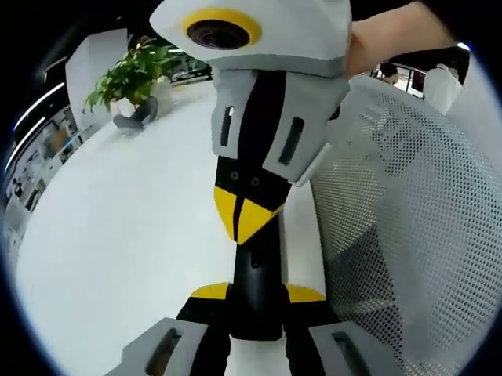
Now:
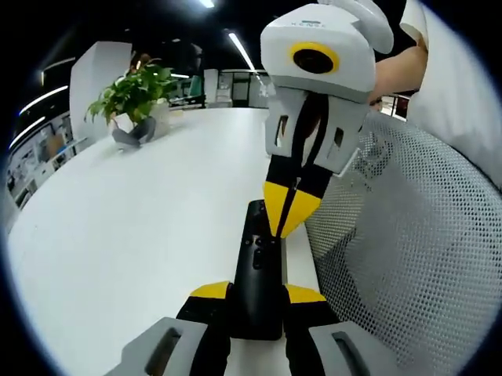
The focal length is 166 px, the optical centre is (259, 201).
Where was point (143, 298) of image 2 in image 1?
[150, 294]
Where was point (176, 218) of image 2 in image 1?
[178, 208]
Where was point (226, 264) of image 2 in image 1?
[228, 258]
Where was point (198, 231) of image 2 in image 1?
[200, 221]
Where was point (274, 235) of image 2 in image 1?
moved
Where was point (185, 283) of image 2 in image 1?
[188, 279]
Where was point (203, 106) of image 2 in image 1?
[210, 77]
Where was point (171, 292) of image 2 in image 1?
[175, 288]
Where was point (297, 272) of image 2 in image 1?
[301, 268]
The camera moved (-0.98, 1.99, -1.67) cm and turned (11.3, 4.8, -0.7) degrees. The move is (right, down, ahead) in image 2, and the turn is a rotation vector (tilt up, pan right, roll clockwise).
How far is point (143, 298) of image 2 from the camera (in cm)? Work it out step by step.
Same point in image 1: (150, 294)
Lens distortion: too large to triangulate
Estimated depth: about 10.0 cm
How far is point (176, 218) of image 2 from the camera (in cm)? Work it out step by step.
Same point in image 1: (178, 208)
Lens distortion: too large to triangulate
Estimated depth: about 18.4 cm
